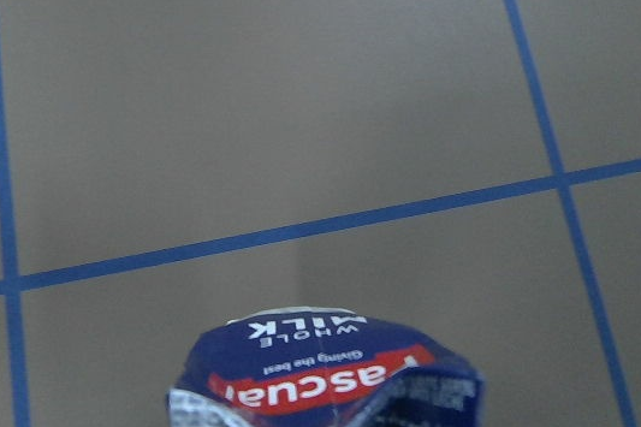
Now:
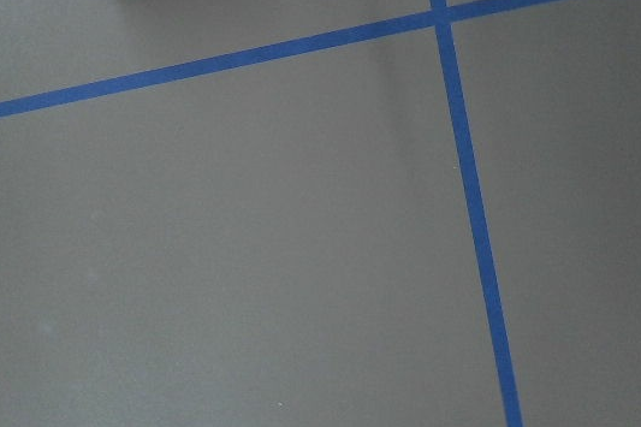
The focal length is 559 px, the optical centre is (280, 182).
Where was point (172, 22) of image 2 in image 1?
out of view
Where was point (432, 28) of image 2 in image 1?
[2, 296]
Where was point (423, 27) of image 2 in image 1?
out of view
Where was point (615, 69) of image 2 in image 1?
[173, 337]
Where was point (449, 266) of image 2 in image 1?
out of view
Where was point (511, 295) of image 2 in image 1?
out of view
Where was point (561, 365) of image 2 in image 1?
out of view
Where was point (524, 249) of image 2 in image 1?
out of view
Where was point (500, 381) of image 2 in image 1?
out of view
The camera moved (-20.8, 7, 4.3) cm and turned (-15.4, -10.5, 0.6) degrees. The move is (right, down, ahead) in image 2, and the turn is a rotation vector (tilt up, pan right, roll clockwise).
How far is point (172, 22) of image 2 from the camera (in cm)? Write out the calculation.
In image 1: out of view, so can't triangulate
Estimated depth ≈ 37.0 cm
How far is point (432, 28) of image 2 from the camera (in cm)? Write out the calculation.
In image 1: (2, 296)
Lens distortion: small
Without the rotation = (2, 296) rotated by (15.4, 10.5, -0.6) degrees = (125, 143)
Disparity in x = 125 − 432 = -307 px
Pixels from centre = 125 − 280 = -155 px
Depth = (focal length × move right − pixels from centre × move ahead) ÷ disparity = (559 × (-20.8) − (-155) × 4.3) ÷ (-307) = (-11627.2 − (-666.5)) ÷ (-307) = -10960.7 ÷ (-307) = 35.7 cm
